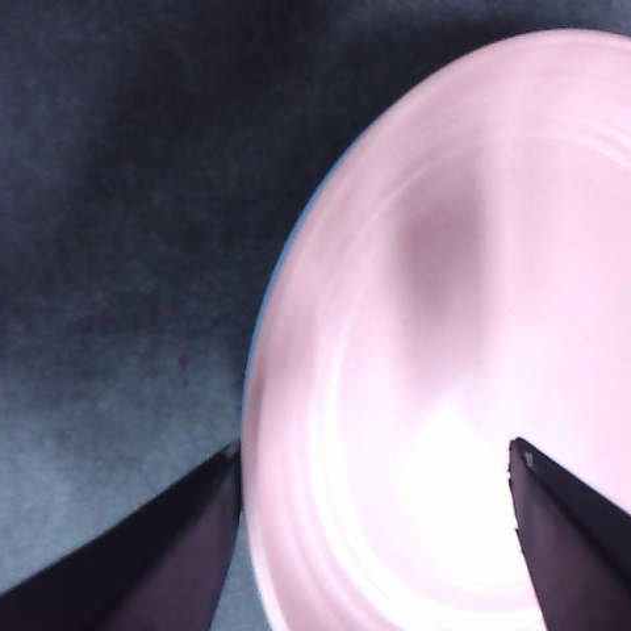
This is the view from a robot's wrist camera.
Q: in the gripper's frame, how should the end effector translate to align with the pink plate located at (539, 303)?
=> Right: 4.9 centimeters / up: 1.0 centimeters.
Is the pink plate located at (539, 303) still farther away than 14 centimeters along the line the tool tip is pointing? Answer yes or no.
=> No.
